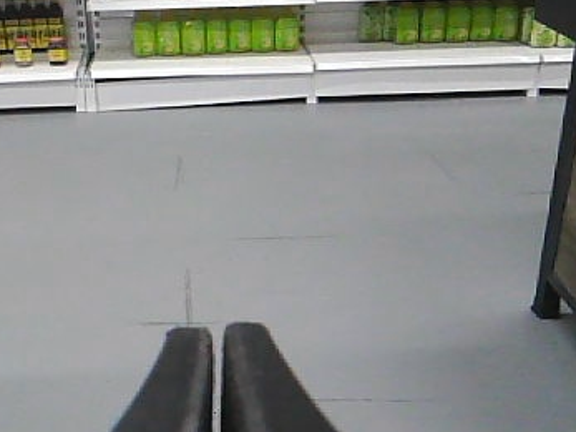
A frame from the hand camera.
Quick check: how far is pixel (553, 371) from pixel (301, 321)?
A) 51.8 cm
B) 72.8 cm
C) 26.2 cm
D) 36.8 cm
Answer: A) 51.8 cm
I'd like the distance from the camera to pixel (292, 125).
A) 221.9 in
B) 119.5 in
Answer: B) 119.5 in
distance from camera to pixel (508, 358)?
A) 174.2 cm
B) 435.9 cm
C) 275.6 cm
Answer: A) 174.2 cm
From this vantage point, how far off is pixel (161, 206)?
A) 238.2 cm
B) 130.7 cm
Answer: A) 238.2 cm
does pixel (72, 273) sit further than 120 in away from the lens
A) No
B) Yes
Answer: A) No
